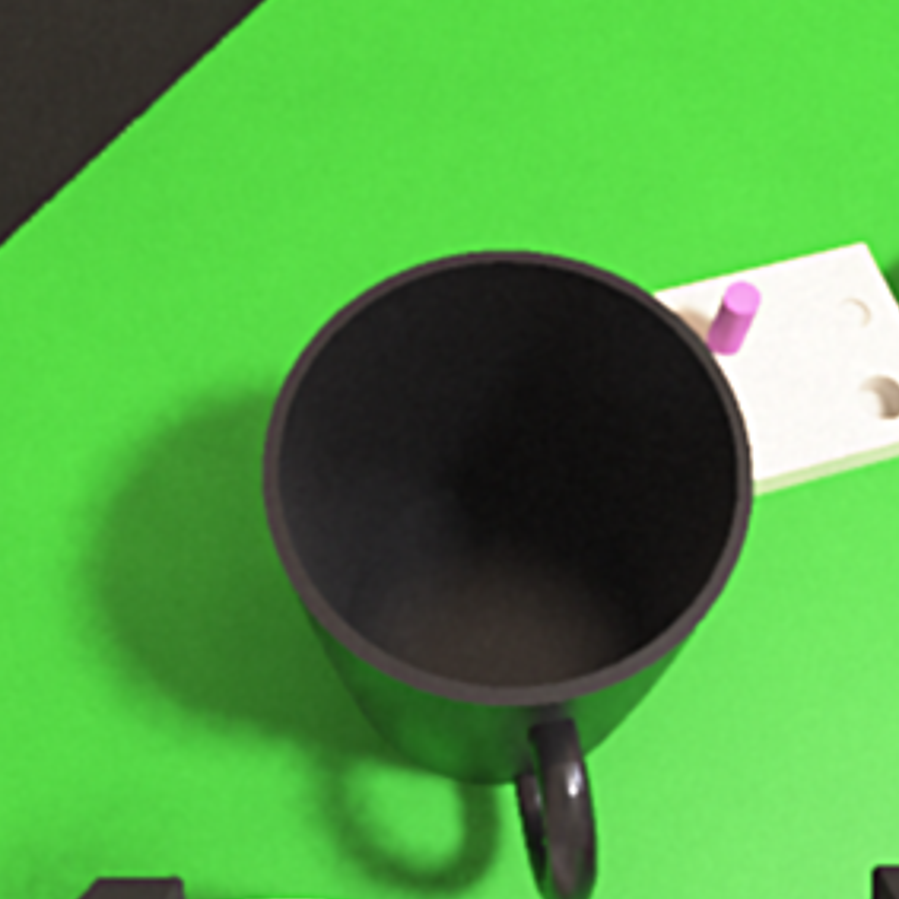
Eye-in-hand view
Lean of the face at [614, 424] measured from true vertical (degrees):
1
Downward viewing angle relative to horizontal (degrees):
66
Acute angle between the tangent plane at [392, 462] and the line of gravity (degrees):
2
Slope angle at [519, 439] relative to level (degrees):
88
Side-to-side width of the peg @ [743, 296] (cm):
1
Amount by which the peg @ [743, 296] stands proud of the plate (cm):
3
